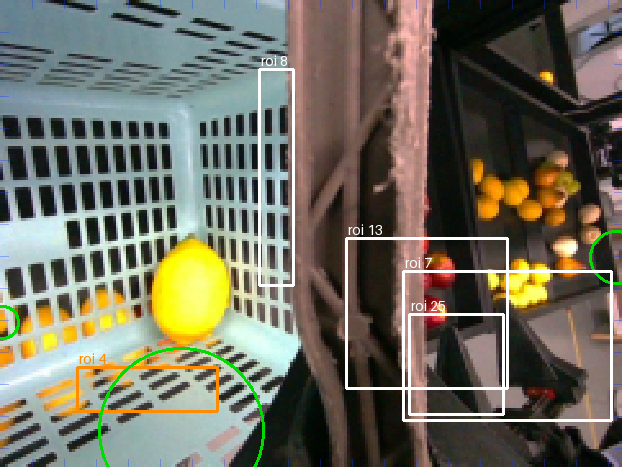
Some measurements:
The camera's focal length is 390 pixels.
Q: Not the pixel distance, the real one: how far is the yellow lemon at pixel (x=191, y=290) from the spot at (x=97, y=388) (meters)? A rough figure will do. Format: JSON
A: {"estimate_m": 0.10}
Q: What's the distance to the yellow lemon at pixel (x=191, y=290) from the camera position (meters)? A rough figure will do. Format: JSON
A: {"estimate_m": 0.32}
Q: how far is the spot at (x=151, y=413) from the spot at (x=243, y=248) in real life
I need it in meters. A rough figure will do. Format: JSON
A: {"estimate_m": 0.14}
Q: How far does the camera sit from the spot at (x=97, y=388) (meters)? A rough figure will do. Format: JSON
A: {"estimate_m": 0.29}
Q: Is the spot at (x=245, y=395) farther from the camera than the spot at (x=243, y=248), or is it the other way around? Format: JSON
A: {"estimate": "spot at (x=243, y=248)"}
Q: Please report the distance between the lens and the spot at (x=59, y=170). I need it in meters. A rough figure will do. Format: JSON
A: {"estimate_m": 0.29}
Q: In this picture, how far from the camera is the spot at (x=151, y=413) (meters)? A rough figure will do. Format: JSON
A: {"estimate_m": 0.27}
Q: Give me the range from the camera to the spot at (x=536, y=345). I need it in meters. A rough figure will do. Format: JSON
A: {"estimate_m": 0.28}
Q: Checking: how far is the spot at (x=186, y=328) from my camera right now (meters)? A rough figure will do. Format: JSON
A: {"estimate_m": 0.32}
